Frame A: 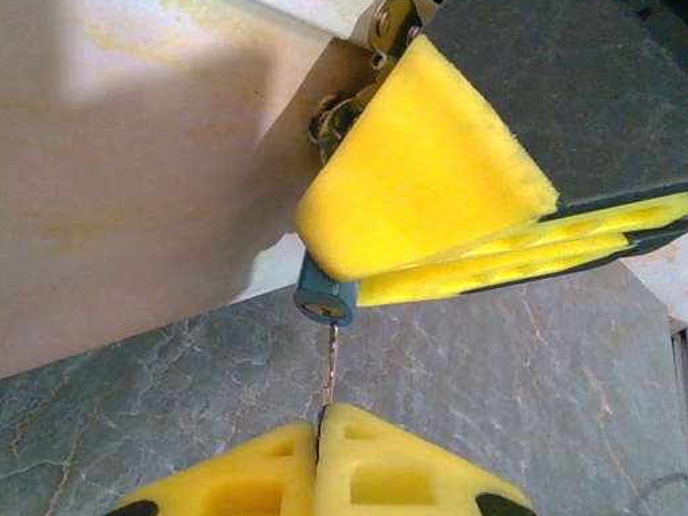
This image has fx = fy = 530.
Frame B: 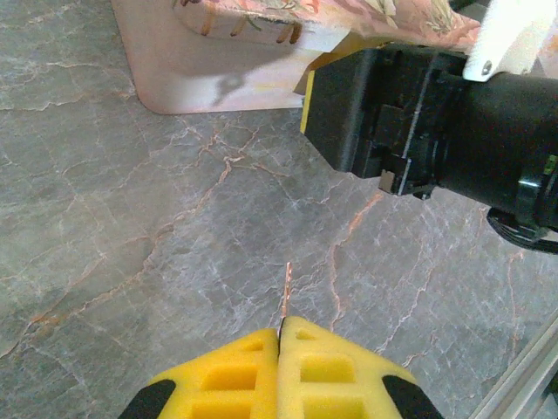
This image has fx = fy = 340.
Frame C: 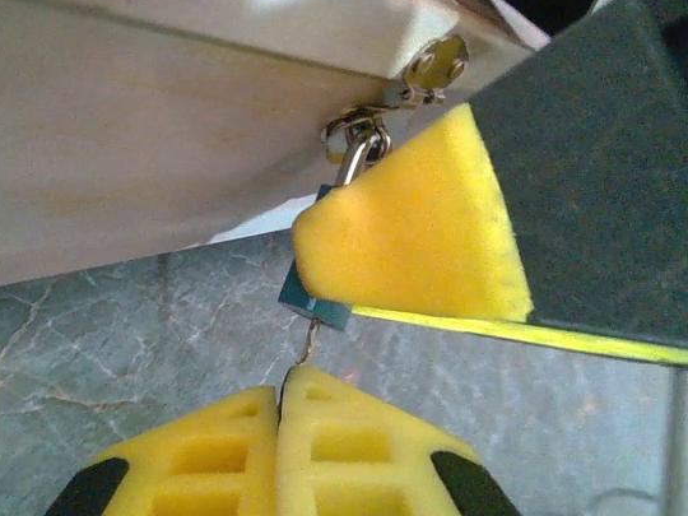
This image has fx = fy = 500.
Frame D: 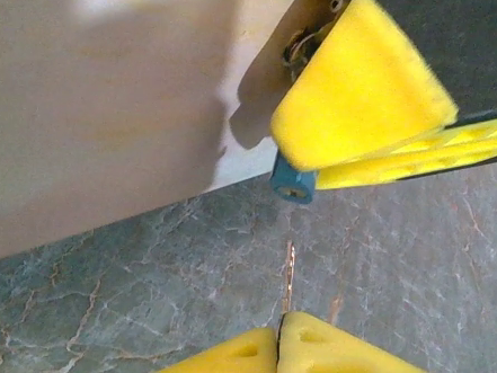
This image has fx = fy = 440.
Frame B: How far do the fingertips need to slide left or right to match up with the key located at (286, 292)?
Right by 4 millimeters.
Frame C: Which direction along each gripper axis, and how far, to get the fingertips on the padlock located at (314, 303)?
Right by 6 millimeters, up by 15 millimeters and forward by 9 millimeters.
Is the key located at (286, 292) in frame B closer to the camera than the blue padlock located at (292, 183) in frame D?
Nope.
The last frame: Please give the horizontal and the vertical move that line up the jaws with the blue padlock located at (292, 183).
Right by 3 millimeters and up by 23 millimeters.
